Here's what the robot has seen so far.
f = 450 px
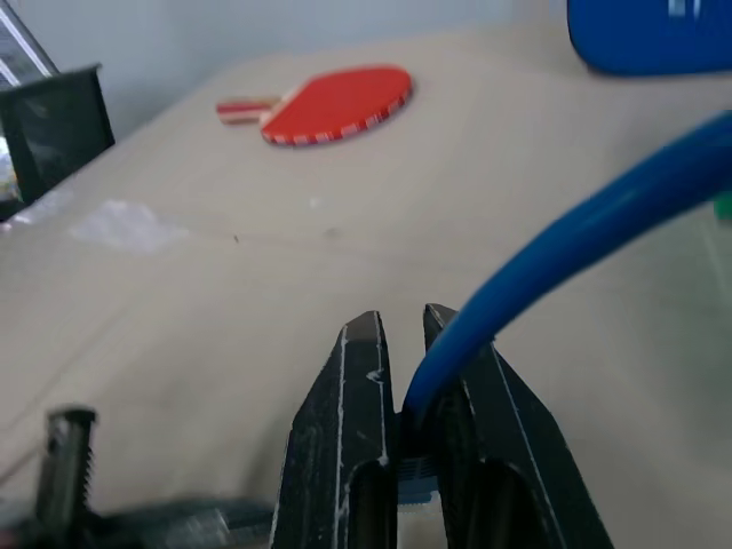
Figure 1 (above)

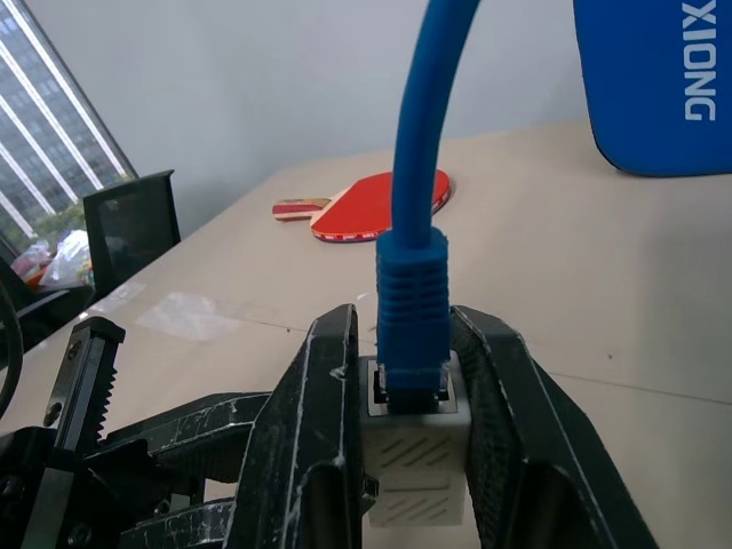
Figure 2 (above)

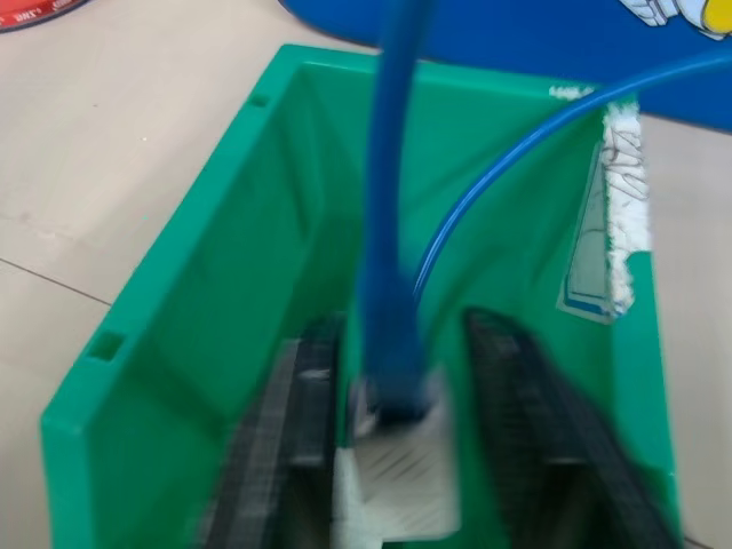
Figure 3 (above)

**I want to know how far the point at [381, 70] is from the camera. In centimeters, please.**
6.5 cm

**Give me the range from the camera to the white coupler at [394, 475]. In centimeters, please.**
8.2 cm

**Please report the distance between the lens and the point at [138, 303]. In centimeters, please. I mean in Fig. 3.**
9.8 cm

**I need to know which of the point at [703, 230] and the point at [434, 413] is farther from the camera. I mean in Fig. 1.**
the point at [703, 230]

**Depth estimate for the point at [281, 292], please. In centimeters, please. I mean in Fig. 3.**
16.0 cm

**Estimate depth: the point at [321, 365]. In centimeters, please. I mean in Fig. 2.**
7.1 cm

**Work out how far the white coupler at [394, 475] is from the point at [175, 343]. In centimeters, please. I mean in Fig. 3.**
5.8 cm

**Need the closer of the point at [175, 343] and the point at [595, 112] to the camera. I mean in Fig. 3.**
the point at [175, 343]

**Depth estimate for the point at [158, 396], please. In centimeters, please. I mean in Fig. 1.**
24.6 cm

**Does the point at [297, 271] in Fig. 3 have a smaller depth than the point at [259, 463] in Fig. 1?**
yes

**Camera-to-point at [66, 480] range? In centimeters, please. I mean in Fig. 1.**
13.6 cm

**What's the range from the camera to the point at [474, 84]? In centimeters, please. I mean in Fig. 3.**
13.8 cm

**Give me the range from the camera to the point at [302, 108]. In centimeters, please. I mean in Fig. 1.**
46.7 cm

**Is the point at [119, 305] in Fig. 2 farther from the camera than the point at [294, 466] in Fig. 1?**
yes

